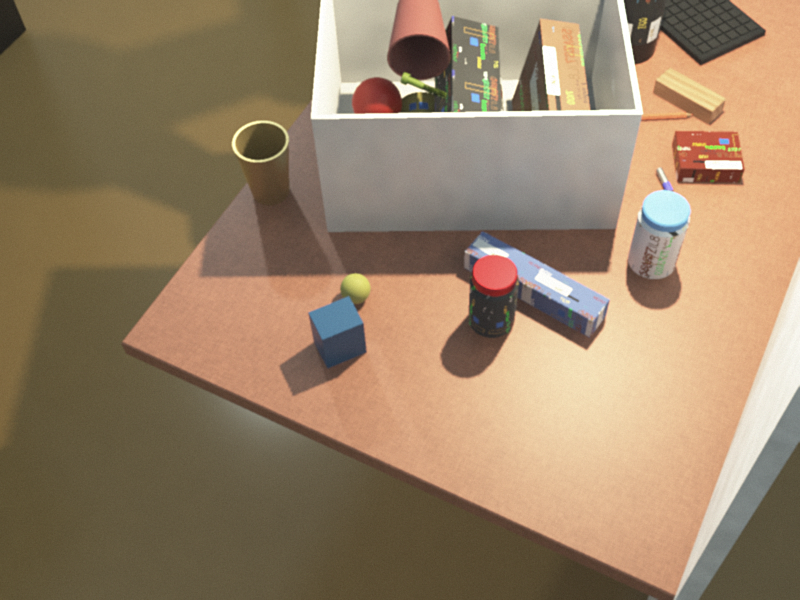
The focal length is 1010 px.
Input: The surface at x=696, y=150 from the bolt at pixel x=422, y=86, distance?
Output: 41 cm
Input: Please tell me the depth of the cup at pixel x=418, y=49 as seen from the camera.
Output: 141 cm
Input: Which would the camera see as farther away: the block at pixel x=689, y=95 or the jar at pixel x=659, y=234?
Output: the block
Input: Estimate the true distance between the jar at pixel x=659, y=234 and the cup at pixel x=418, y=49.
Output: 43 cm
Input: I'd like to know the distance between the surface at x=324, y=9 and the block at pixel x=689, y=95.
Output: 56 cm
